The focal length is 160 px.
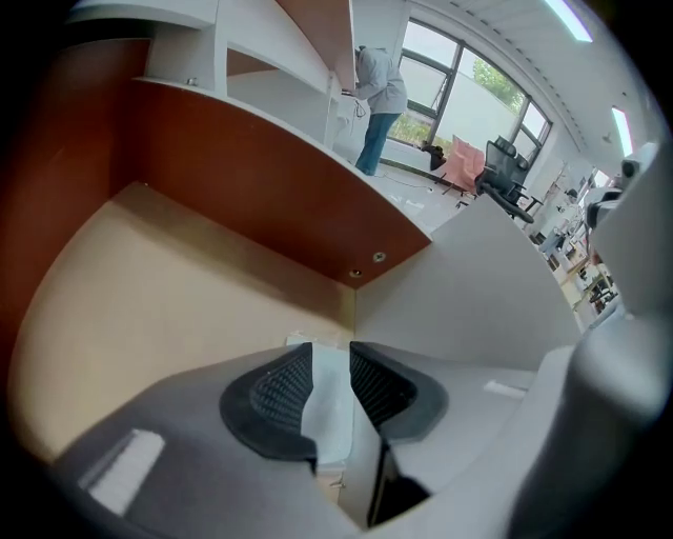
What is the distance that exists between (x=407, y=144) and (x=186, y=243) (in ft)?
10.610

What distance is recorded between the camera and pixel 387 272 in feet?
0.499

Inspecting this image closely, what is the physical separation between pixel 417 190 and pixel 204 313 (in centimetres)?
229.1

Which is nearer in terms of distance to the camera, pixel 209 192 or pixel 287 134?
pixel 287 134

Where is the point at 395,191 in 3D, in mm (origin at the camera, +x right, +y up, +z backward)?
(700, 844, -1568)

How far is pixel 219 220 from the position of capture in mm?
120

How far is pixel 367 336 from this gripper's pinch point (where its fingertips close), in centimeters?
4.6

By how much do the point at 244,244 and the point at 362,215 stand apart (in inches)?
4.03

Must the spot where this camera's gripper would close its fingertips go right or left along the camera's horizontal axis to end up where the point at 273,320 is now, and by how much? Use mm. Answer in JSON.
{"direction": "left", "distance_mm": 53}

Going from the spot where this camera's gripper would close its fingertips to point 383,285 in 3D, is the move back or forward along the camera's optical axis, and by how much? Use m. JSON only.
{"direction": "forward", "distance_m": 0.041}

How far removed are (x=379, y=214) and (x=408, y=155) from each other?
2.949 m

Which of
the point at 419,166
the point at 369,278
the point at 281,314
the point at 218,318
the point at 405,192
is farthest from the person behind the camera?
the point at 419,166

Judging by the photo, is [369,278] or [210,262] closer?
[210,262]

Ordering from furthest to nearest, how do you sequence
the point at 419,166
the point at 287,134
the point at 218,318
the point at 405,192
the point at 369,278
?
1. the point at 419,166
2. the point at 405,192
3. the point at 369,278
4. the point at 218,318
5. the point at 287,134

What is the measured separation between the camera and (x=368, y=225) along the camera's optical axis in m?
0.116

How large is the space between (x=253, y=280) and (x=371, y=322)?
11.4cm

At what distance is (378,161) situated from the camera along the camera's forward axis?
1.405 metres

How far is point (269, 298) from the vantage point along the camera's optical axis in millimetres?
121

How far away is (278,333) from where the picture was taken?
11.3cm

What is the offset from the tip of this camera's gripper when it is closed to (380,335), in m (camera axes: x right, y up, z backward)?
(0.035, -0.007, -0.023)

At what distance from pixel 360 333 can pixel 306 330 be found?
5.8 centimetres

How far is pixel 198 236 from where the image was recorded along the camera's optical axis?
4.18 inches

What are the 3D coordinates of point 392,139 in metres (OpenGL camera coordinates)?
(1.031, 2.182, -2.158)

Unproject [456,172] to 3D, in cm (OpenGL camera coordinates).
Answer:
(173.6, 133.5, -166.7)

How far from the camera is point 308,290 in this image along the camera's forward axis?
0.148 metres

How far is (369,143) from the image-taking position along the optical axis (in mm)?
1272

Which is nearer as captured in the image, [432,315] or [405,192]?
[432,315]
